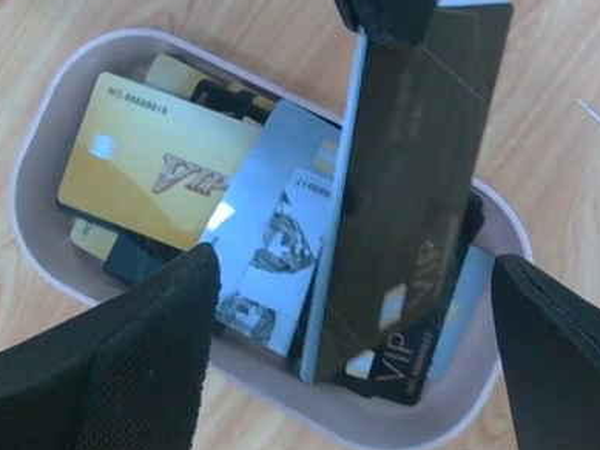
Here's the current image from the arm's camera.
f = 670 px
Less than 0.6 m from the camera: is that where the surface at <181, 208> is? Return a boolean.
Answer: true
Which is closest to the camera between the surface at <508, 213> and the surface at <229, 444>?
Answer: the surface at <508, 213>
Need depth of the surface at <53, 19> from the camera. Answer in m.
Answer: 0.299 m
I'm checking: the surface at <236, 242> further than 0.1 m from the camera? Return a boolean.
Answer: true
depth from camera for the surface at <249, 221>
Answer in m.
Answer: 0.254 m
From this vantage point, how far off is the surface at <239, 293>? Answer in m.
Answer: 0.258 m
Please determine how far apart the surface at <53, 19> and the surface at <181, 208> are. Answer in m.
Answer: 0.113 m
